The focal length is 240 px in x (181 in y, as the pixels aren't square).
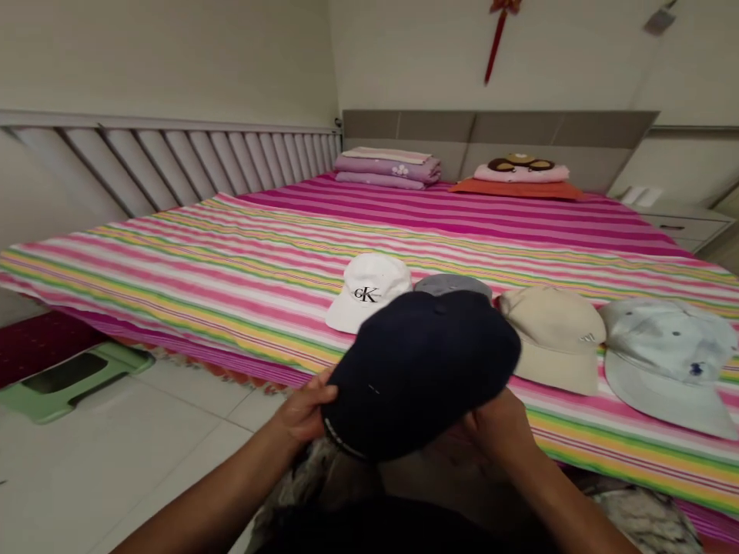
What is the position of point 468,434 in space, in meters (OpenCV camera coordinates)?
(0.104, 0.218, 0.242)

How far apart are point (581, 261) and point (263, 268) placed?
0.951m

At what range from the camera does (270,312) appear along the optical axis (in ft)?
1.755

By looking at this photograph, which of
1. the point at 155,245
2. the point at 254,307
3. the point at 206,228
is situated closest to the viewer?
the point at 254,307

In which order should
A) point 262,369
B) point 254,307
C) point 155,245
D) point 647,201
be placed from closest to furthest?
point 254,307 < point 262,369 < point 155,245 < point 647,201

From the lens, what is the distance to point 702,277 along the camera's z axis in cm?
63.7

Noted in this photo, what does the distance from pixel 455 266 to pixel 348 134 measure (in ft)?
6.532

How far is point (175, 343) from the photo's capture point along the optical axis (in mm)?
726

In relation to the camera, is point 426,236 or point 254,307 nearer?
point 254,307

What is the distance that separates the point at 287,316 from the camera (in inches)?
20.54

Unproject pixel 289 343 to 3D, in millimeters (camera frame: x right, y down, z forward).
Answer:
(-153, 170, 479)

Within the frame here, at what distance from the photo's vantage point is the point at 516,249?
2.584 feet

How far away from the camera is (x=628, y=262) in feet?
2.315

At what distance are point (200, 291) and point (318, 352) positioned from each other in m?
0.365

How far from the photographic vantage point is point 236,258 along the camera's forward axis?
747mm

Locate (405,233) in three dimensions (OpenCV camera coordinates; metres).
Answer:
(0.137, -0.214, 0.900)

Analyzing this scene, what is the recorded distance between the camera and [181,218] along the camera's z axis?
1.006 m

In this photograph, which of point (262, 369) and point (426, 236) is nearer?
point (262, 369)

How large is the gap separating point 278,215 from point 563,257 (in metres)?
1.116

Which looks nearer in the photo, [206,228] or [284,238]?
[284,238]

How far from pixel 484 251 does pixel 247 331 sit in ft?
2.409

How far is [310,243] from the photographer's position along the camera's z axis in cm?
83.4

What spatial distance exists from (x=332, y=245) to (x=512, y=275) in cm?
56.0
